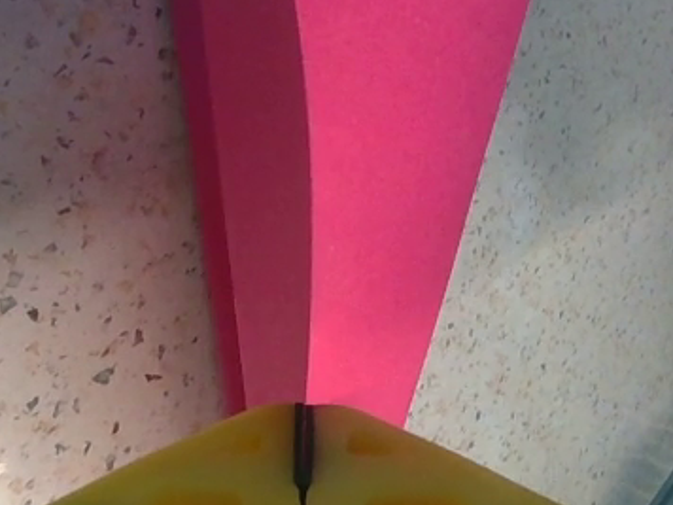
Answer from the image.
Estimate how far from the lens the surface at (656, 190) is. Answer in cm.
Around 38.1cm.
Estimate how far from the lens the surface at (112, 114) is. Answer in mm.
I'd estimate 133mm.
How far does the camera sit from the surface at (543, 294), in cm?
I'd estimate 29.6cm.
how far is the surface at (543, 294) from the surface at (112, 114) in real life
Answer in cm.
I'd say 20.7cm.
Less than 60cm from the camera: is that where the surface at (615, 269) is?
Yes
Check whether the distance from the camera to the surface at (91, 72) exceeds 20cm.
No
